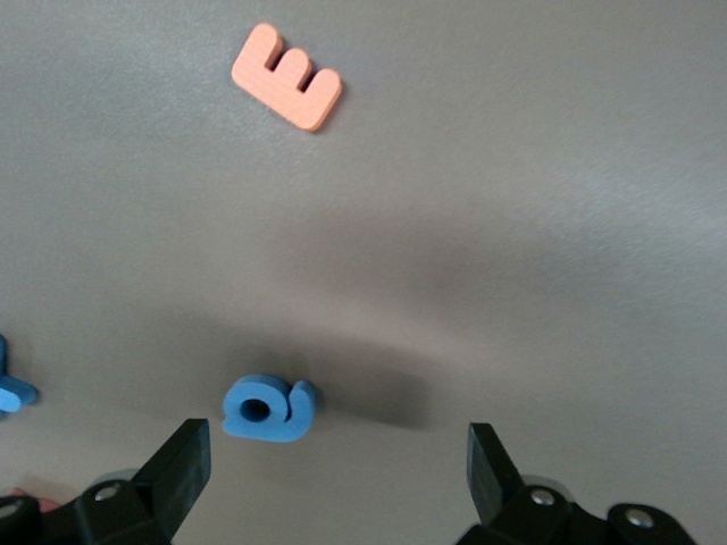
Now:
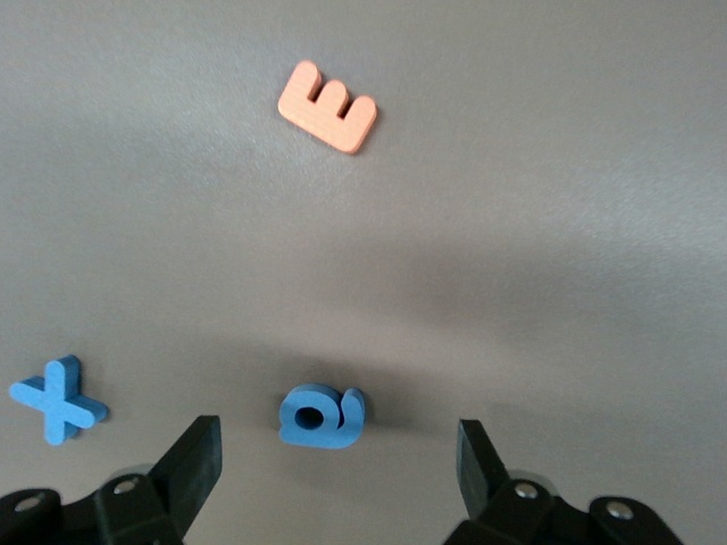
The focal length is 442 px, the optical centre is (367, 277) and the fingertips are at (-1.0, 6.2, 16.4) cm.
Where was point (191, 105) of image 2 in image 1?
[134, 62]
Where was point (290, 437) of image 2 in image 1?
[234, 429]
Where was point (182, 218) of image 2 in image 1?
[122, 190]
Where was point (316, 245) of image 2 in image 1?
[270, 229]
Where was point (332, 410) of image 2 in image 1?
[279, 403]
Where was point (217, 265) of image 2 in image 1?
[161, 243]
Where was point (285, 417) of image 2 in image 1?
[230, 408]
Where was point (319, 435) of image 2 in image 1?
[266, 428]
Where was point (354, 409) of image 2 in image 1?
[303, 402]
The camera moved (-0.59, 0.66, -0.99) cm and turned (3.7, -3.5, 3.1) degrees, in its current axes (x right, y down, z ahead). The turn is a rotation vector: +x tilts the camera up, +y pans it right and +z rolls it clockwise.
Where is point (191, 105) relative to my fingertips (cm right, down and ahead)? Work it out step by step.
In image 1: (134, 62)
Lens distortion: small
With the camera's turn undone = (134, 62) rotated by (-3.7, 3.5, -3.1) degrees = (163, 113)
Shift in x = 163 - 191 = -28 px
Pixels from centre = 163 - 367 = -204 px
Depth = (focal length * move right - pixels from centre * move ahead) / shift = (442 * (-0.59) - (-204) * (-0.99)) / (-28) = (-260.78 - 201.96) / (-28) = -462.74 / (-28) = 16.5 cm
Right of the camera = (x - centre x) * depth / focal length = (191 - 367) * 16.5 / 442 = -6.6 cm
Down from the camera = (y - centre y) * depth / focal length = (105 - 277) * 16.5 / 442 = -6.4 cm
From the fingertips = (right, down, depth) - fingertips = (-6.6, -6.4, 16.5) - (-1.0, 6.2, 16.4) = (-5.6, -12.6, 0.1) cm
Would the fingertips close on that exact spot? no
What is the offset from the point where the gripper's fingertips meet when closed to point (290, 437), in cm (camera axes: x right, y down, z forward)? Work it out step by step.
In image 1: (234, 429)
Lens distortion: small
With the camera's turn undone = (234, 429) rotated by (-3.7, 3.5, -3.1) degrees = (269, 465)
Shift in y = 465 - 437 = 28 px
Pixels from centre = 465 - 277 = 188 px
Depth = (focal length * move down - pixels from centre * move ahead) / shift = (442 * 0.66 - 188 * (-0.99)) / 28 = (291.72 - (-186.12)) / 28 = 477.84 / 28 = 17.1 cm
Right of the camera = (x - centre x) * depth / focal length = (290 - 367) * 17.1 / 442 = -3.0 cm
Down from the camera = (y - centre y) * depth / focal length = (437 - 277) * 17.1 / 442 = 6.2 cm
From the fingertips = (right, down, depth) - fingertips = (-3.0, 6.2, 17.1) - (-1.0, 6.2, 16.4) = (-2.0, 0.0, 0.7) cm
Would the fingertips close on that exact spot? maybe
